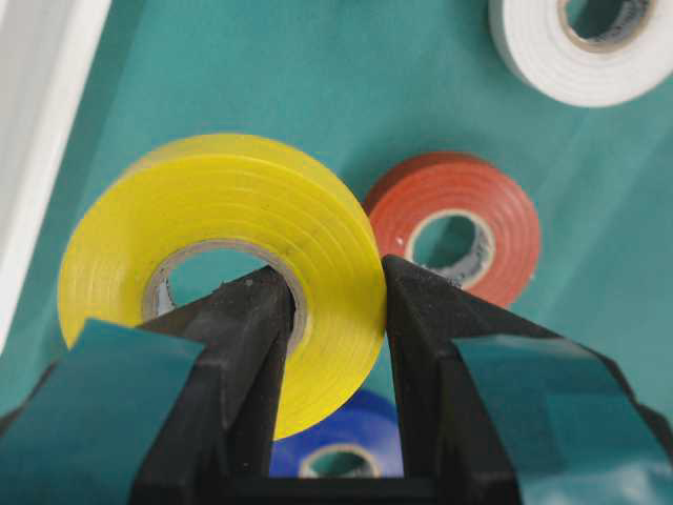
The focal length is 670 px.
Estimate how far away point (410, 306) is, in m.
0.113
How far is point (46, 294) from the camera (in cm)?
28.4
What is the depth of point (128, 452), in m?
0.068
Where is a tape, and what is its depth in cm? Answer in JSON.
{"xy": [433, 186], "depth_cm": 26.1}
